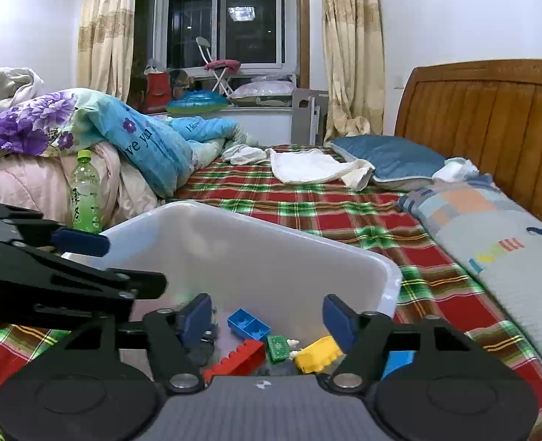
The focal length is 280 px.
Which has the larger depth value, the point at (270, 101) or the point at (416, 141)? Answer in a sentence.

Of the point at (270, 101) and the point at (416, 141), the one sitting further away is the point at (270, 101).

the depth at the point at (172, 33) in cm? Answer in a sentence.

From the viewpoint of this photo, the point at (172, 33) is 225.0 centimetres away.

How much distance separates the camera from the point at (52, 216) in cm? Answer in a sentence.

As far as I can tell, the point at (52, 216) is 43.2 centimetres from the camera.

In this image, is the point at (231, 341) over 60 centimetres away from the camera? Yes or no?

No

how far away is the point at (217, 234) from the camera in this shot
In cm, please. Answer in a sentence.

Looking through the camera, the point at (217, 234) is about 31.0 centimetres away.

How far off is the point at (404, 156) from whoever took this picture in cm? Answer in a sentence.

The z-distance from the camera to the point at (404, 156) is 89.6 centimetres.

